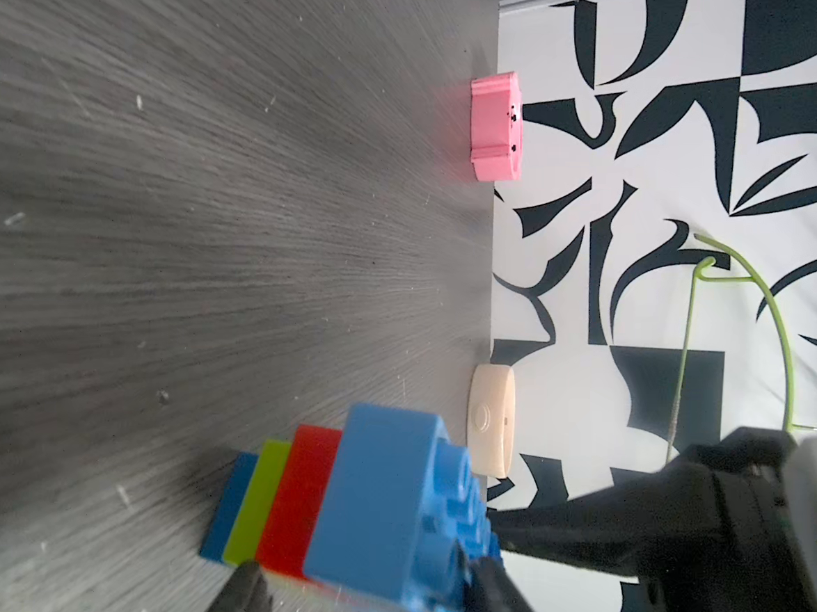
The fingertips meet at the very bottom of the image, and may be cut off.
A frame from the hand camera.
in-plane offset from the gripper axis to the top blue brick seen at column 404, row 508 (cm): 0.9 to the right, 1.8 up
